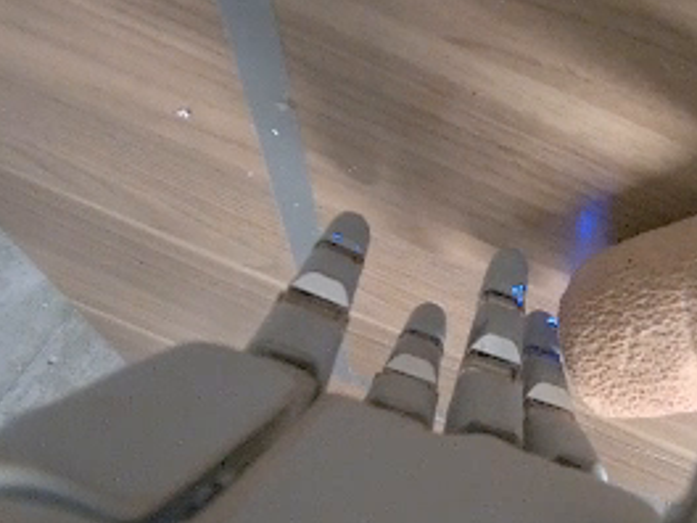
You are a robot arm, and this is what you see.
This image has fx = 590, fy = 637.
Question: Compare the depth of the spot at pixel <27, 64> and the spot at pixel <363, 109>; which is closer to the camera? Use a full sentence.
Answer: Weighing the spot at pixel <27, 64> against the spot at pixel <363, 109> for camera distance, the nearer is the spot at pixel <363, 109>.

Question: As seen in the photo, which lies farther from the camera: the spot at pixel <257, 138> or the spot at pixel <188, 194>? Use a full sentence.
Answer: Of the pair the spot at pixel <257, 138> and the spot at pixel <188, 194>, the one farther out is the spot at pixel <188, 194>.

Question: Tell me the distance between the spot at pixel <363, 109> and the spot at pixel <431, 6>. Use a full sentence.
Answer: distance from the spot at pixel <363, 109> to the spot at pixel <431, 6> is roughly 4.7 centimetres

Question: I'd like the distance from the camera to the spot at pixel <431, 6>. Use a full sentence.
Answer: Along the camera's viewing axis, the spot at pixel <431, 6> is 14.8 centimetres out.

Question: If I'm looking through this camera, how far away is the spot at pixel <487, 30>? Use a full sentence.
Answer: The z-distance from the camera to the spot at pixel <487, 30> is 14.4 centimetres.

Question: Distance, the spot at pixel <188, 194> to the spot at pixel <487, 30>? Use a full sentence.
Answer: As the crow flies, the spot at pixel <188, 194> to the spot at pixel <487, 30> is 17.7 centimetres.

